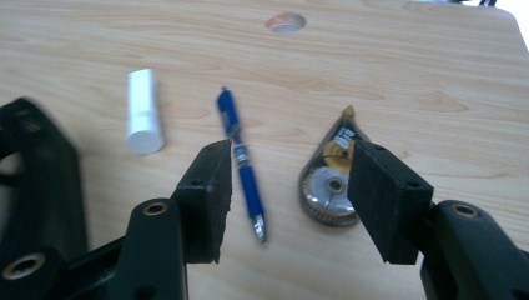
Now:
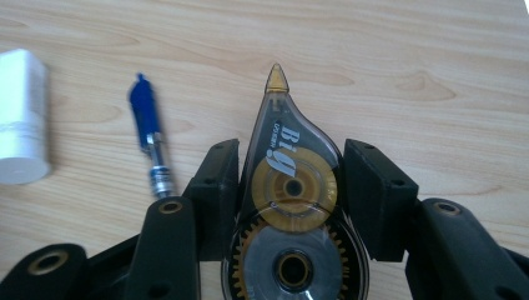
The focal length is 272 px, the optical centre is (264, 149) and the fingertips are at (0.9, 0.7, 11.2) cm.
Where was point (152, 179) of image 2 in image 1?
[236, 152]
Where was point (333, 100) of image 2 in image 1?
[368, 109]
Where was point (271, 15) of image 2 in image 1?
[318, 52]
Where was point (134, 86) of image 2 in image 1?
[219, 95]
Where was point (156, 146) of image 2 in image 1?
[238, 132]
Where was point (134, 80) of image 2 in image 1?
[219, 91]
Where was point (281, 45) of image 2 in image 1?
[326, 72]
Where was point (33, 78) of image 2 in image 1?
[153, 86]
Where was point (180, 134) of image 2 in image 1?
[253, 127]
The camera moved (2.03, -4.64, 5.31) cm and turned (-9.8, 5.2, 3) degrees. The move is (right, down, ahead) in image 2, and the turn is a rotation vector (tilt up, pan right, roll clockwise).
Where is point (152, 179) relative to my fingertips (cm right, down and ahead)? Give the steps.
Match in image 1: (236, 152)
Lens distortion: small
Without the rotation = (236, 152) rotated by (9.8, -5.2, -3) degrees = (209, 107)
Shift in y = 107 − 179 = -72 px
Pixels from centre = 107 − 149 = -42 px
Depth = (focal length × move down − pixels from centre × move ahead) ÷ shift = (272 × (-4.64) − (-42) × 5.31) ÷ (-72) = (-1262.08 − (-223.02)) ÷ (-72) = -1039.06 ÷ (-72) = 14.4 cm
Right of the camera = (x − centre x) × depth ÷ focal length = (152 − 264) × 14.4 ÷ 272 = -5.9 cm
Down from the camera = (y − centre y) × depth ÷ focal length = (179 − 149) × 14.4 ÷ 272 = 1.6 cm
Offset = (right, down, depth) − fingertips = (-5.9, 1.6, 14.4) − (0.9, 0.7, 11.2) = (-6.8, 0.9, 3.2) cm
Would the fingertips close on that exact spot? no
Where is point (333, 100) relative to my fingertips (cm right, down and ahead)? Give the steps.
Match in image 1: (368, 109)
Lens distortion: small
Without the rotation = (368, 109) rotated by (9.8, -5.2, -3) degrees = (341, 57)
Shift in y = 57 − 100 = -43 px
Pixels from centre = 57 − 149 = -92 px
Depth = (focal length × move down − pixels from centre × move ahead) ÷ shift = (272 × (-4.64) − (-92) × 5.31) ÷ (-43) = (-1262.08 − (-488.52)) ÷ (-43) = -773.56 ÷ (-43) = 18.0 cm
Right of the camera = (x − centre x) × depth ÷ focal length = (333 − 264) × 18.0 ÷ 272 = 4.6 cm
Down from the camera = (y − centre y) × depth ÷ focal length = (100 − 149) × 18.0 ÷ 272 = -3.2 cm
Offset = (right, down, depth) − fingertips = (4.6, -3.2, 18.0) − (0.9, 0.7, 11.2) = (3.7, -3.9, 6.8) cm
Would the fingertips close on that exact spot? no
